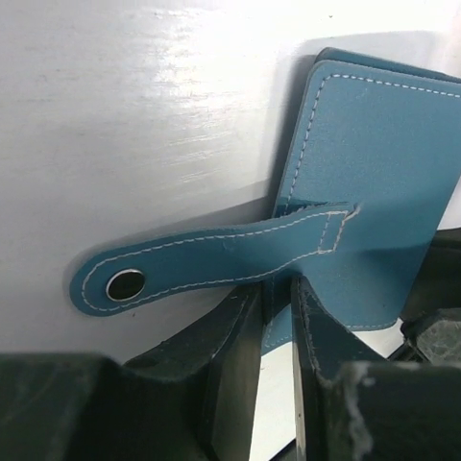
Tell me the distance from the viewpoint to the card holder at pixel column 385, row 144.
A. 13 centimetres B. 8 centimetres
A
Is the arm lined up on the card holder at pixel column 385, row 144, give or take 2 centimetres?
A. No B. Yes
A
